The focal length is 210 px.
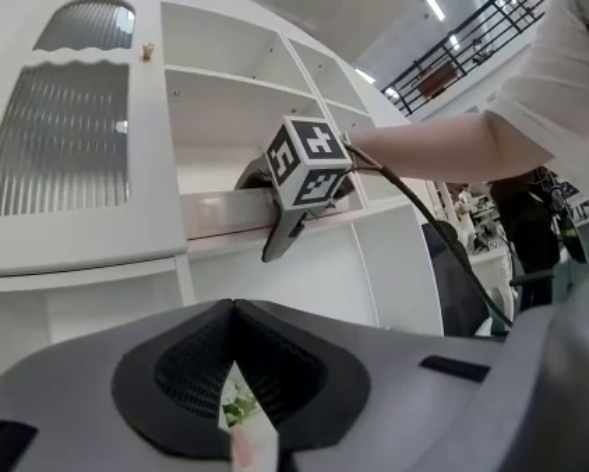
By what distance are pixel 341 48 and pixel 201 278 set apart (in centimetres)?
546.4

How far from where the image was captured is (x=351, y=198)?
463 millimetres

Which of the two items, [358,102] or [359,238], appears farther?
[359,238]

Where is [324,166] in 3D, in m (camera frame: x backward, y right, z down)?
(-0.202, 0.031, -0.066)

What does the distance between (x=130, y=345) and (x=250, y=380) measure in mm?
71

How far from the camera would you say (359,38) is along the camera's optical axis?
3.497 metres

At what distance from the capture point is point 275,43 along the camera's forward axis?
1.643 feet

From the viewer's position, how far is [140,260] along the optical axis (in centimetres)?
18.2

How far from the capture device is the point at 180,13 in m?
0.296

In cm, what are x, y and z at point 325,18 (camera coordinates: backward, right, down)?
(-319.9, 101.1, -450.4)

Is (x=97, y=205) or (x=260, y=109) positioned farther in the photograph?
(x=260, y=109)

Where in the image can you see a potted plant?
[239, 409]

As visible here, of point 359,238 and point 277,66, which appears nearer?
point 277,66

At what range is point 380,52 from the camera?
12.937ft

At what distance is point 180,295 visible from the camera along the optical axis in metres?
0.207

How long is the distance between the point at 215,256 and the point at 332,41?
17.774ft

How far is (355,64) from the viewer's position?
4.036 m

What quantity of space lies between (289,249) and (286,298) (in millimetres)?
134
